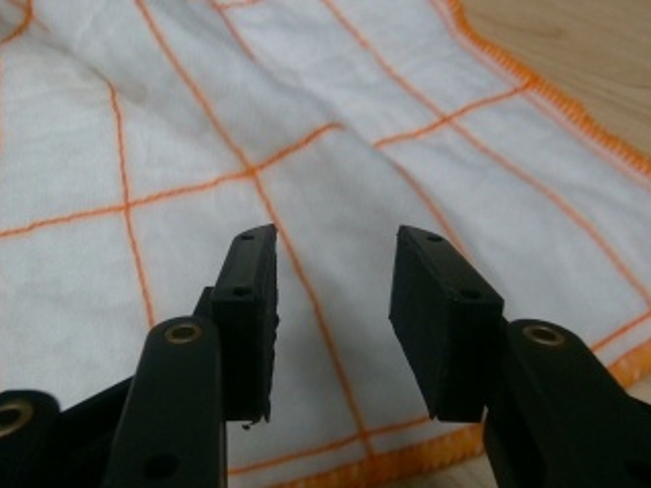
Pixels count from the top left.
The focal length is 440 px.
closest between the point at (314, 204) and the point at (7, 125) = The point at (314, 204).
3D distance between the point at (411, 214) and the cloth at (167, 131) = 93 mm.
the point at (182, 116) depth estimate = 159 mm.
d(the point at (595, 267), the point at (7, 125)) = 211 mm.
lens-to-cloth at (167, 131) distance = 158 mm.
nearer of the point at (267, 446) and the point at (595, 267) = The point at (267, 446).
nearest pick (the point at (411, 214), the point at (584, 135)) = The point at (411, 214).
